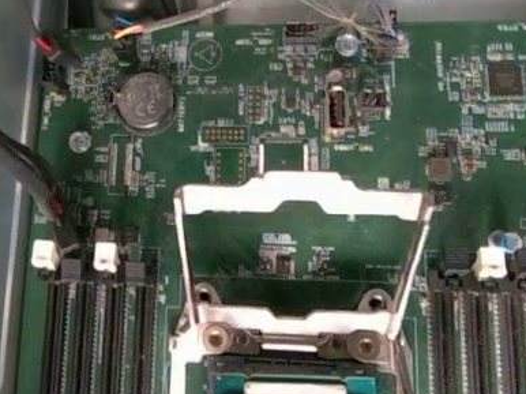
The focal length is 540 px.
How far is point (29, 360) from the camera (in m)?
0.180
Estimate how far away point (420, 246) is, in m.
0.132
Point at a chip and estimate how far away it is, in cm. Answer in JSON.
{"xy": [504, 74], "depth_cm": 18.1}
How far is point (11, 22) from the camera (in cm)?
18.2
